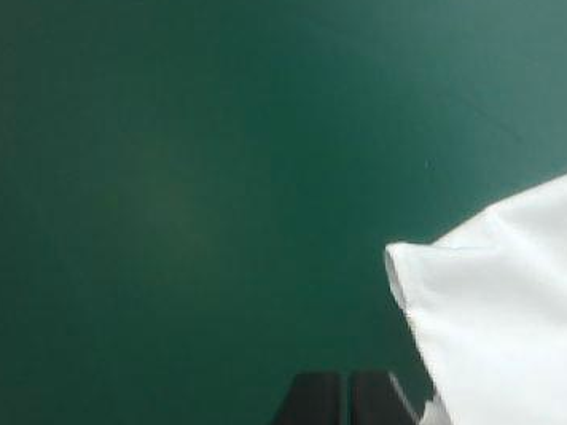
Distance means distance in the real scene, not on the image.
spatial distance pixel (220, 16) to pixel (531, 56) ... 17.2 cm.
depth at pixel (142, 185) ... 43.4 cm.
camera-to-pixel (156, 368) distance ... 40.5 cm.
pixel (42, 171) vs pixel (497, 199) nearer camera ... Pixel (497, 199).
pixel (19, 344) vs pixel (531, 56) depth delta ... 7.8 cm.
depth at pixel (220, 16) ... 43.9 cm.
